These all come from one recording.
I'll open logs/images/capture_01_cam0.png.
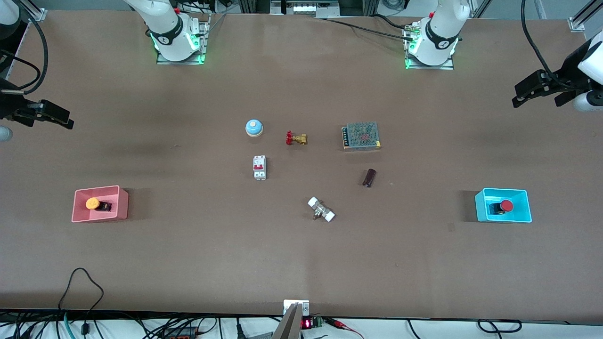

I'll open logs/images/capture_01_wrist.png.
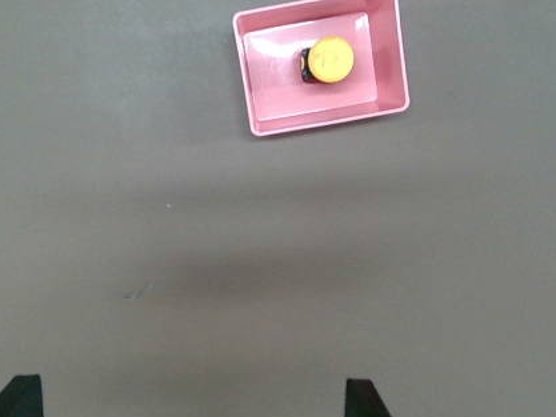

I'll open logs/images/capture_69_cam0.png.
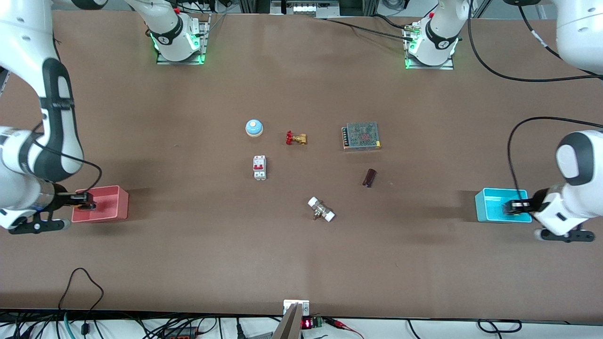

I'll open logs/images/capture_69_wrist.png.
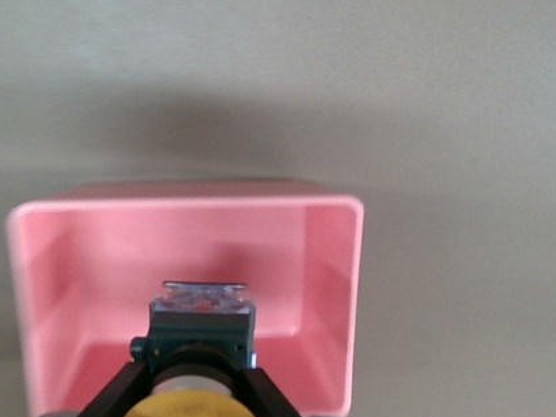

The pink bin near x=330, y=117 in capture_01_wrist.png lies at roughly 506 mm from the camera.
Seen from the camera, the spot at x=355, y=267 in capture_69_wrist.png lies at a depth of 228 mm.
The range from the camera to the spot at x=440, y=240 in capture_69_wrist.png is 310 mm.
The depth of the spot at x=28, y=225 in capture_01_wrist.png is 528 mm.
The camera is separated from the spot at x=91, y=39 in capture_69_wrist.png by 246 mm.
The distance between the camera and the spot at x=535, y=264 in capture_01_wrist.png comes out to 591 mm.
